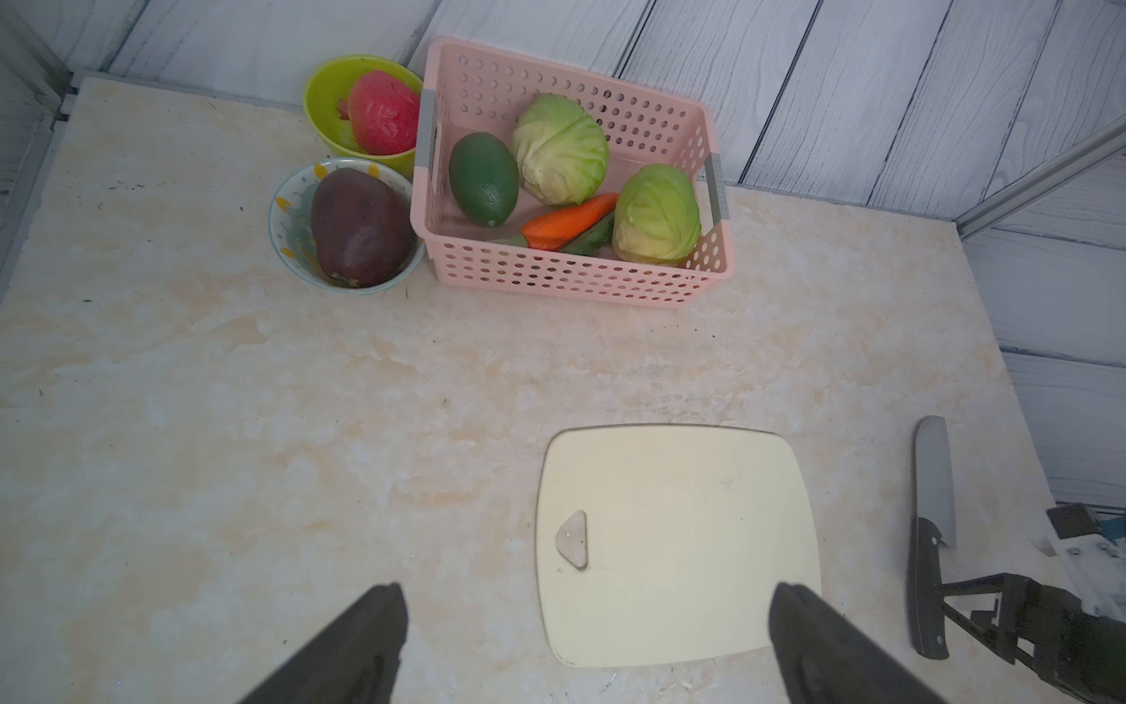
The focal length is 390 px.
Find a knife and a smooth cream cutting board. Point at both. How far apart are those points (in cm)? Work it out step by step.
Knife: at (932, 526), depth ≈ 43.0 cm
Smooth cream cutting board: at (694, 500), depth ≈ 38.5 cm
Difference across the image ≈ 27.9 cm
Depth difference = 43.0 − 38.5 = 4.5 cm
Total distance = √(difference across the image² + depth difference²) = √(27.9² + 4.5²) = 28.3 cm
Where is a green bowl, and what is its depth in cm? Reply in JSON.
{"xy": [330, 81], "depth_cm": 37.8}
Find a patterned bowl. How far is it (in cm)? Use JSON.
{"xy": [291, 206], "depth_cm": 32.6}
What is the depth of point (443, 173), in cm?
40.9
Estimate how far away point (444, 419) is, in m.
0.35
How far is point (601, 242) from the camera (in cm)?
42.9
